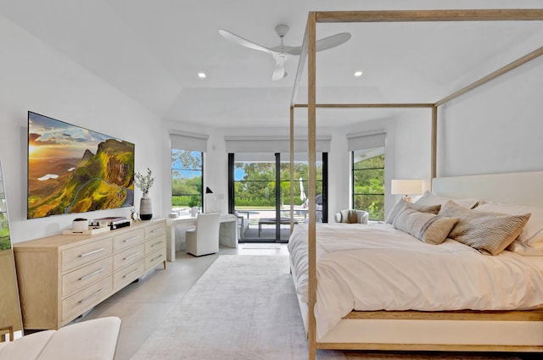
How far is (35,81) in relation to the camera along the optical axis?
2.35 metres

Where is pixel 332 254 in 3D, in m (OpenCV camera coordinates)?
(0.44, 0.54, 1.90)

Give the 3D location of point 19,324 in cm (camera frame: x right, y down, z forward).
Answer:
(-189, 108, 198)

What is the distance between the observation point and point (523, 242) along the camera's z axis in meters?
1.94

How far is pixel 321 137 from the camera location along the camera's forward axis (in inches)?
219

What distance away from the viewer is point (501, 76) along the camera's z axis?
264 centimetres

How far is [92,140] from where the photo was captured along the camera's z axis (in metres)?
2.93

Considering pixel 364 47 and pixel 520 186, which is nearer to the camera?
pixel 520 186

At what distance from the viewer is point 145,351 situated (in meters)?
1.93

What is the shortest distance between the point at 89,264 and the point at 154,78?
263 centimetres

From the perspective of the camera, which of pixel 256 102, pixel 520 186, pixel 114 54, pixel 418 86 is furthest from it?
pixel 256 102

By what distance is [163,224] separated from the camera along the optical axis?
3846 millimetres

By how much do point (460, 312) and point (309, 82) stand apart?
184 cm

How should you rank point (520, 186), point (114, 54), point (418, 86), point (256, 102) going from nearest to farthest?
point (520, 186) < point (114, 54) < point (418, 86) < point (256, 102)

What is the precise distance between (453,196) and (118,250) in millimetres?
3844

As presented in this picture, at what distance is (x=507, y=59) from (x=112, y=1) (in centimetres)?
375

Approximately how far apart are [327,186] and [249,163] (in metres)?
1.75

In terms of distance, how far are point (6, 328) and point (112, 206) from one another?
2.00 m

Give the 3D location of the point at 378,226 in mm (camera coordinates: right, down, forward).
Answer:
(1308, 569, 3209)

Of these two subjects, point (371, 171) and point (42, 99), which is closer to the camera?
point (42, 99)

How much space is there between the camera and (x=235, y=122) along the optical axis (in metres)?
5.37

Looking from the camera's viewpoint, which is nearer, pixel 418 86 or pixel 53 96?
pixel 53 96

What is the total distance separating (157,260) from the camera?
3631 mm
